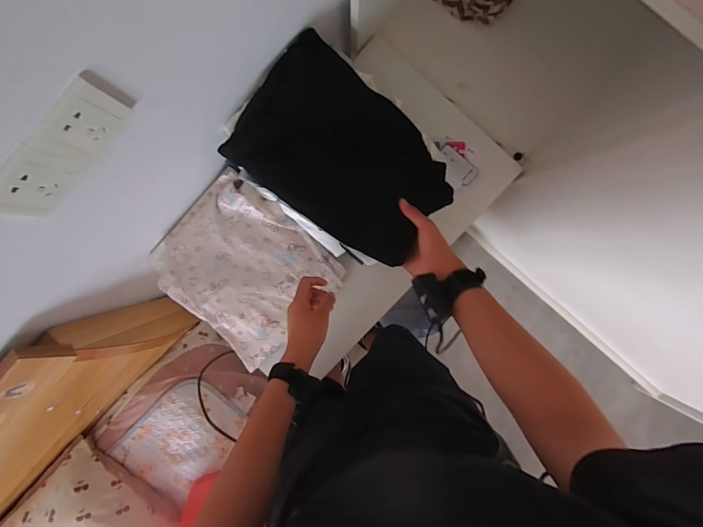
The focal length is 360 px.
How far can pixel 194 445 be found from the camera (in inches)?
39.07

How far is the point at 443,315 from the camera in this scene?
533 millimetres

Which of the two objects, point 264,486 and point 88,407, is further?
point 88,407

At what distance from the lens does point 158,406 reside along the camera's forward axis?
964 mm

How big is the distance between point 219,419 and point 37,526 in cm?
49.5

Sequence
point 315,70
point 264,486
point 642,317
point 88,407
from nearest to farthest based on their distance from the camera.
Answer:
point 264,486 < point 315,70 < point 88,407 < point 642,317

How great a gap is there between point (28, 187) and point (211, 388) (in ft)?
2.609

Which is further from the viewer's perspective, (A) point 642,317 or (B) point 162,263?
(A) point 642,317

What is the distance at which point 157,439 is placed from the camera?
0.974 meters

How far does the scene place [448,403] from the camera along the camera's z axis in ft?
1.798

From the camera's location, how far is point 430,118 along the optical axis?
0.717 metres

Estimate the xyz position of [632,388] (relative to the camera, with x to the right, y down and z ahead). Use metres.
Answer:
(0.979, 0.434, 1.374)

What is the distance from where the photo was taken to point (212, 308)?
0.720 m

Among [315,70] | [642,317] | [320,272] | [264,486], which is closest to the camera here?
[264,486]

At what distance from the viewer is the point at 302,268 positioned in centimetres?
70.9

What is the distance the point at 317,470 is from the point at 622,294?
0.941m

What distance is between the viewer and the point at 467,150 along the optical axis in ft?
2.433

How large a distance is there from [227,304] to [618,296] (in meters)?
1.006

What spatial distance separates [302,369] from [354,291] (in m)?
0.251

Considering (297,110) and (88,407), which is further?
(88,407)

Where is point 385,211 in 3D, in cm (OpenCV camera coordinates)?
(5.8, -9.4, 64.9)

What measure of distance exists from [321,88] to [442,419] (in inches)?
21.65

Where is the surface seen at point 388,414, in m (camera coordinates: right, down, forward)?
(0.050, 0.217, 0.538)
